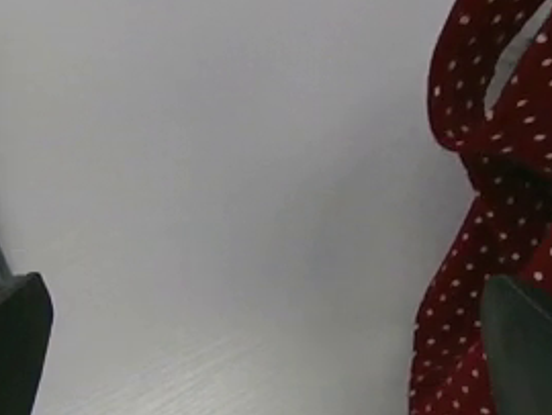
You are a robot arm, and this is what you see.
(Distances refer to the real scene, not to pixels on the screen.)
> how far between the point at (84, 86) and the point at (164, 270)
12.9 centimetres
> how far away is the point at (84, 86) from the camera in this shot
50.1 centimetres
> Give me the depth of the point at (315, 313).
45.8 centimetres
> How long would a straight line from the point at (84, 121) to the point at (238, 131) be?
9.5 centimetres
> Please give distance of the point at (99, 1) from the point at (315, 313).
24.5 centimetres
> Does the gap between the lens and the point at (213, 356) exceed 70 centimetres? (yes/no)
no
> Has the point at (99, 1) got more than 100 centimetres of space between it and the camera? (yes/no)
no
